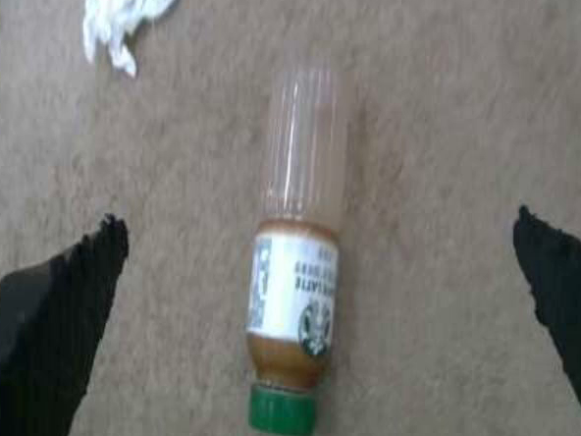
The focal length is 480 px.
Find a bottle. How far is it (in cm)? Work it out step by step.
Position in the image: (294, 264)
Edges: (254, 245), (338, 252)
Apparent size = sqrt((338 - 254)**2 + (252 - 245)**2) = 84 px
Actual size ~ 4.9 cm
Distance = focal length * actual size / apparent size = 480 * 4.9 / 84 = 28.0 cm
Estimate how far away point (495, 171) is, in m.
0.270
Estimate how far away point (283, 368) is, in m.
0.263
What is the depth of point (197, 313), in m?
0.352
